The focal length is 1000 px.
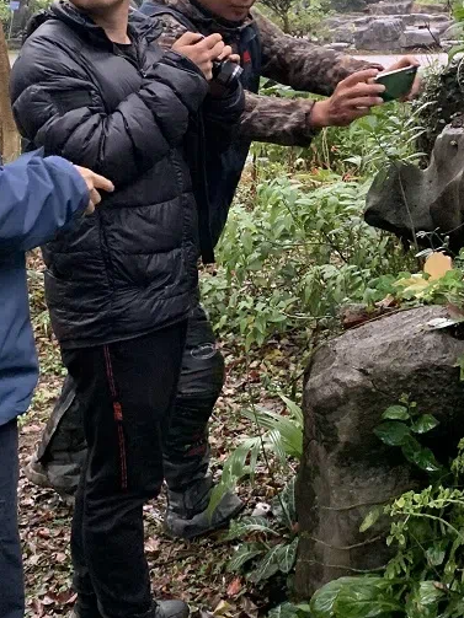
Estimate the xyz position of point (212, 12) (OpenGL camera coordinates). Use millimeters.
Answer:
(-51, 762, -2503)

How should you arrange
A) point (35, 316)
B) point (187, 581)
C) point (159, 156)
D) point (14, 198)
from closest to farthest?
point (14, 198), point (159, 156), point (187, 581), point (35, 316)

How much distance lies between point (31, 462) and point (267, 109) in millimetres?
1555

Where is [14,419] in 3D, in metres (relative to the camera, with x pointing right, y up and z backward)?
(-0.37, -0.18, -1.74)

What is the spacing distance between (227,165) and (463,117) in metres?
1.39

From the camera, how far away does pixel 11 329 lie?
1691 millimetres

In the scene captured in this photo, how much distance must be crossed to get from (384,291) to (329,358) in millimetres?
932

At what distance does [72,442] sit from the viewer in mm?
3245

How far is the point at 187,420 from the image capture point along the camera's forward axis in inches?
117

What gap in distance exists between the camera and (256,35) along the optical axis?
2693 mm

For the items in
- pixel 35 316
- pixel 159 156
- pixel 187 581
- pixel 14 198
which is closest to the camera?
pixel 14 198

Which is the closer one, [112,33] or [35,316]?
[112,33]

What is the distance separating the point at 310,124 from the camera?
8.60 ft

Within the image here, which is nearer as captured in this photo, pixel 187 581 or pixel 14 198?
pixel 14 198

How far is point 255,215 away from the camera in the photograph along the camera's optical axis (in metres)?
4.49

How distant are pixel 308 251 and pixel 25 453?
1374 millimetres

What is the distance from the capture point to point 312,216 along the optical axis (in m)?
4.11

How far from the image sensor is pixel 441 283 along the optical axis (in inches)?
95.4

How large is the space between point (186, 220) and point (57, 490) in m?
1.38

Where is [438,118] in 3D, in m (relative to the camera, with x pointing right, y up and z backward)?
(0.80, 0.74, -3.79)

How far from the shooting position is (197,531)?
2.99 m

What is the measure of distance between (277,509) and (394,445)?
77cm

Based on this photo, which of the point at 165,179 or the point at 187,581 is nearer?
the point at 165,179
